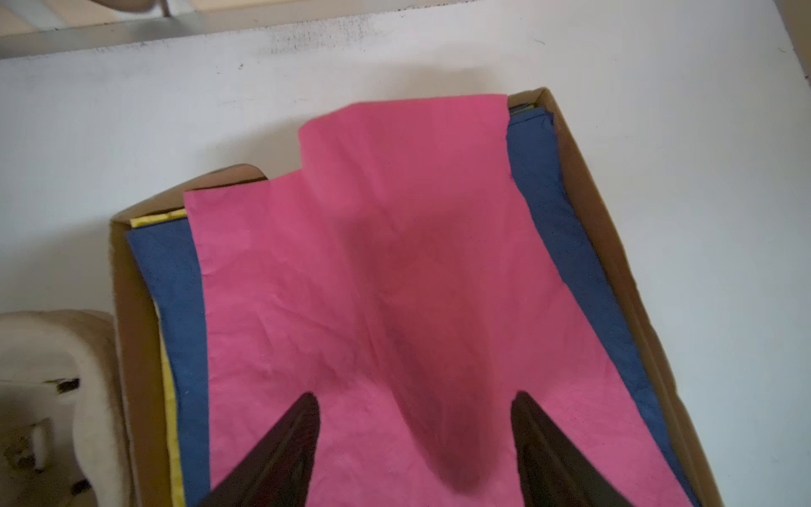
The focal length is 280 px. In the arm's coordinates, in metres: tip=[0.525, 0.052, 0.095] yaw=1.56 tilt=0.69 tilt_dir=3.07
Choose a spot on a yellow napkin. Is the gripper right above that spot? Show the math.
Yellow napkin: pixel (148, 218)
Where the gripper would land: (411, 396)
Error right in the image ≈ -0.114 m
Error up in the image ≈ 0.066 m
Image right, in the arm's axes = (cos(yaw), sin(yaw)) = (cos(1.56), sin(1.56)) = (0.011, 1.000)
Image up, in the arm's axes = (-sin(yaw), cos(yaw)) = (-1.000, 0.011)
Move = error right · image right + error up · image up = -0.114 · (0.011, 1.000) + 0.066 · (-1.000, 0.011) = (-0.067, -0.113) m
Goal = tip + move = (0.525, 0.052) + (-0.067, -0.113) = (0.458, -0.061) m
Distance to move = √((-0.067)² + (-0.113)²) = 0.131 m
Lined up (within 0.02 m)? 0.131 ≥ 0.02, so no
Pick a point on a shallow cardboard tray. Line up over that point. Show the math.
Shallow cardboard tray: pixel (615, 271)
Where the gripper would land: (411, 396)
Error right in the image ≈ 0.096 m
Error up in the image ≈ 0.049 m
Image right, in the arm's axes = (cos(yaw), sin(yaw)) = (cos(1.56), sin(1.56)) = (0.011, 1.000)
Image up, in the arm's axes = (-sin(yaw), cos(yaw)) = (-1.000, 0.011)
Move = error right · image right + error up · image up = 0.096 · (0.011, 1.000) + 0.049 · (-1.000, 0.011) = (-0.048, 0.097) m
Goal = tip + move = (0.525, 0.052) + (-0.048, 0.097) = (0.477, 0.149) m
Distance to move = √((-0.048)² + 0.097²) = 0.108 m
Lined up to begin with (within 0.02 m)? 0.108 ≥ 0.02, so no
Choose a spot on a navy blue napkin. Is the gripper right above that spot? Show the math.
Navy blue napkin: pixel (567, 246)
Where the gripper would land: (411, 396)
Error right in the image ≈ 0.076 m
Error up in the image ≈ 0.061 m
Image right, in the arm's axes = (cos(yaw), sin(yaw)) = (cos(1.56), sin(1.56)) = (0.011, 1.000)
Image up, in the arm's axes = (-sin(yaw), cos(yaw)) = (-1.000, 0.011)
Move = error right · image right + error up · image up = 0.076 · (0.011, 1.000) + 0.061 · (-1.000, 0.011) = (-0.060, 0.077) m
Goal = tip + move = (0.525, 0.052) + (-0.060, 0.077) = (0.465, 0.129) m
Distance to move = √((-0.060)² + 0.077²) = 0.098 m
Lined up (within 0.02 m)? 0.098 ≥ 0.02, so no
